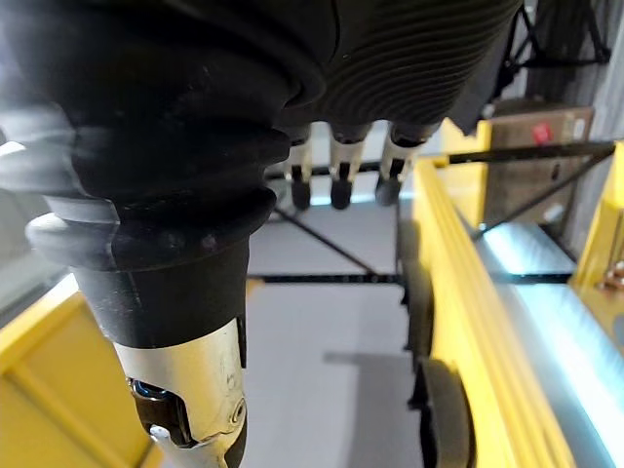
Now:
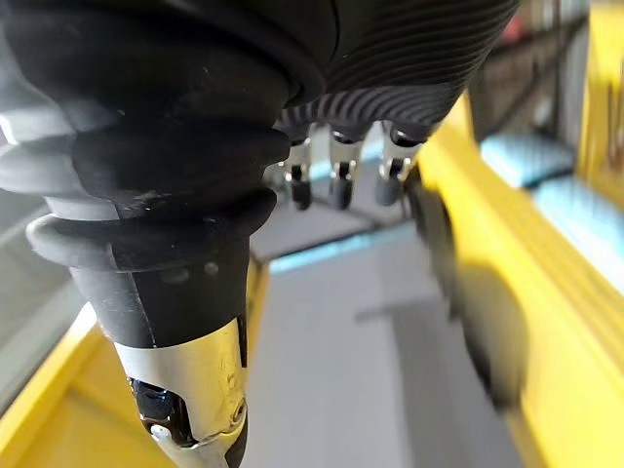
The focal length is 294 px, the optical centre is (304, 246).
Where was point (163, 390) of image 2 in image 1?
on the gripper
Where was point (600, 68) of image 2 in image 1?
[615, 192]
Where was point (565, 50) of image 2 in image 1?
[587, 167]
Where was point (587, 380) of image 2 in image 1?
out of view
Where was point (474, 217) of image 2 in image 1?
[455, 318]
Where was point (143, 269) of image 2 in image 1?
on the gripper
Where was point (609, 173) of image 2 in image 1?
[602, 295]
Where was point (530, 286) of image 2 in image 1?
[490, 415]
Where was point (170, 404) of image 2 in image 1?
on the gripper
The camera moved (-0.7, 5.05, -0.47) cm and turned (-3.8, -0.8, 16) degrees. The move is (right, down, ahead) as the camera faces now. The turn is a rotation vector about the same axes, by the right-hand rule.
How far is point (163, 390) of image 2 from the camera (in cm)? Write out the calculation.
Same point in image 1: it moves with the camera, so can't triangulate
Depth: about 6.9 cm
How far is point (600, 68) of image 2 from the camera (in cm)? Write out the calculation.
Same point in image 1: (615, 192)
Lens distortion: too large to triangulate
Depth: about 71.0 cm
